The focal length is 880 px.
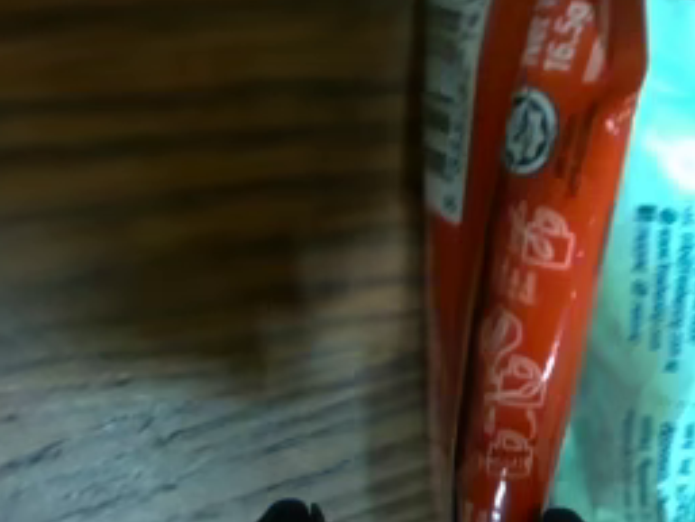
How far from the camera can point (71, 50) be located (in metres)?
0.093

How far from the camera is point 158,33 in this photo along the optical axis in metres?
0.094

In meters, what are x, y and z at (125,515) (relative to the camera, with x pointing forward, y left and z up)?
(0.115, 0.027, -0.032)

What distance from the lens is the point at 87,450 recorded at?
110 mm

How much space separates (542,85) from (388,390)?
0.055m

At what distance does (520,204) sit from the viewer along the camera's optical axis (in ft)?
0.248

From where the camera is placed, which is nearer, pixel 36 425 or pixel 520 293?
pixel 520 293

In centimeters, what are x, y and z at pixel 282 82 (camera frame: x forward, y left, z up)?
(9.8, 0.7, 2.0)

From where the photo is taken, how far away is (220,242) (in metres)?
0.104

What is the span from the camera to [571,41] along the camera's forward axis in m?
0.071

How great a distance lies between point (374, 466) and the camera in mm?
120

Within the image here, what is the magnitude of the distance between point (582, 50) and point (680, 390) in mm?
42

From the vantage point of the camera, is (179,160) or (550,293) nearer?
(550,293)

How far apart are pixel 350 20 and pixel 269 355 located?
0.042 meters

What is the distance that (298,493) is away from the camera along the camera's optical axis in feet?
0.392

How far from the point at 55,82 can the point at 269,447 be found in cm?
5.2

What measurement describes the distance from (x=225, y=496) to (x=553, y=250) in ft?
0.203

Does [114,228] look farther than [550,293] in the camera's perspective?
Yes

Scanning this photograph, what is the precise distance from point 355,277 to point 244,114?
0.080ft

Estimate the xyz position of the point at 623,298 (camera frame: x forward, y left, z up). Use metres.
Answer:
(0.089, -0.029, -0.004)

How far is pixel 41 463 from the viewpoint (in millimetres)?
110
